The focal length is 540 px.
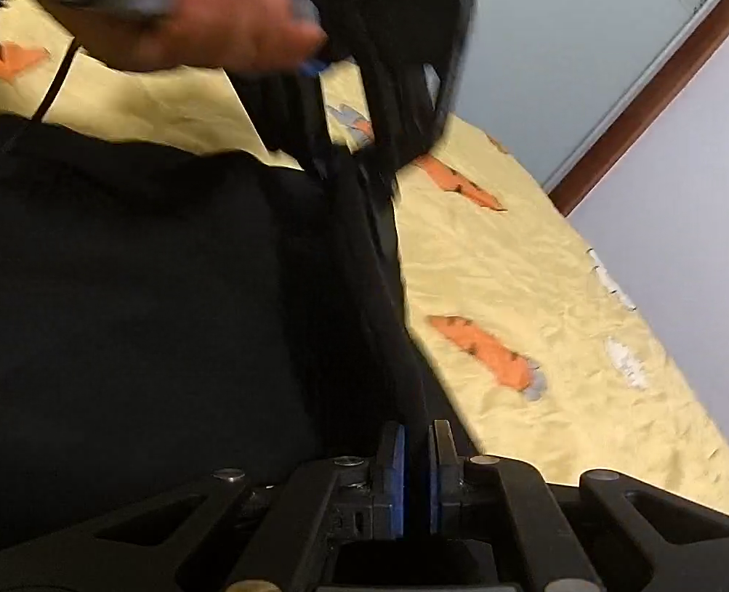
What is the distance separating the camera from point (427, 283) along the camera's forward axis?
0.37 metres

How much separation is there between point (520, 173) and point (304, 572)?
0.79 metres

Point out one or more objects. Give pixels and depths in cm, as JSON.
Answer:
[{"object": "yellow carrot-print bedspread", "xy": [566, 329], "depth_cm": 45.7}]

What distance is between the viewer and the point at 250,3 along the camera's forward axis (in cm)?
15.8

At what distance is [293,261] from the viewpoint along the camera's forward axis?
27.2cm

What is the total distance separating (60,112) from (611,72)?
4.218ft

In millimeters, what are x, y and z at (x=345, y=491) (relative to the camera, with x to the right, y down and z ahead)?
(-4, 35, 94)

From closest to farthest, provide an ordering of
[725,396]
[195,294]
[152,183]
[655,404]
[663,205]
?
1. [195,294]
2. [152,183]
3. [655,404]
4. [725,396]
5. [663,205]

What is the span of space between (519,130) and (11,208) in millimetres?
1230

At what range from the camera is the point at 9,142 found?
0.21m

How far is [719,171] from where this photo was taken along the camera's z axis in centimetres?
110.1

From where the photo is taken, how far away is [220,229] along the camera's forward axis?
0.857 ft

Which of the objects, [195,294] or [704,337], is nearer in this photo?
[195,294]

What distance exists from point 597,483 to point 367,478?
1.68 inches

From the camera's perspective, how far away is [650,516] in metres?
0.07

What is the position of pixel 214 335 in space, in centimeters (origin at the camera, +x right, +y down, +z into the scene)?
(-5.7, 1.5, 20.0)

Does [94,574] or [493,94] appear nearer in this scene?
[94,574]

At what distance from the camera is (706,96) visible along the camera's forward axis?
1.13m
